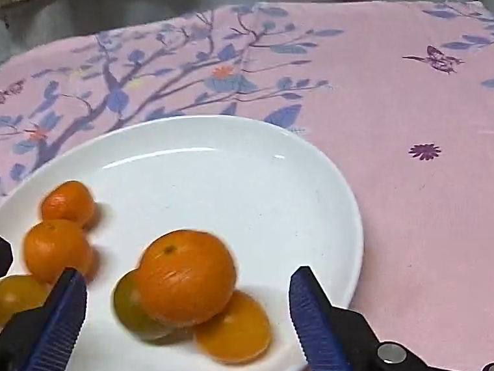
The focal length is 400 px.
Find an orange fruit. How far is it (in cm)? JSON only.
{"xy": [184, 274], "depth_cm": 16.7}
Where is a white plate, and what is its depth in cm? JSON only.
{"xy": [249, 183], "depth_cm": 28.6}
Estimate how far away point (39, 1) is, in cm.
114.2
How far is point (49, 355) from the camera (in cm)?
8.4
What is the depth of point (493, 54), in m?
0.359
